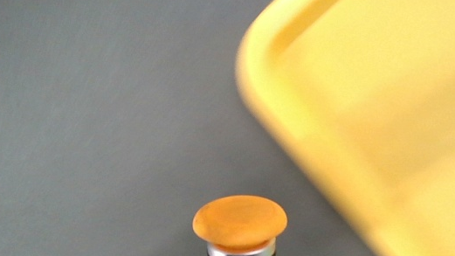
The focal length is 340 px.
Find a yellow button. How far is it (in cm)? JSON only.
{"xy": [237, 224], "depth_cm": 13.1}
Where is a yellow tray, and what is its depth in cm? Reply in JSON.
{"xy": [389, 73], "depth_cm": 22.3}
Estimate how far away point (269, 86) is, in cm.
20.9
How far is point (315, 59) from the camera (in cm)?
22.3
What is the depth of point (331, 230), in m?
0.276
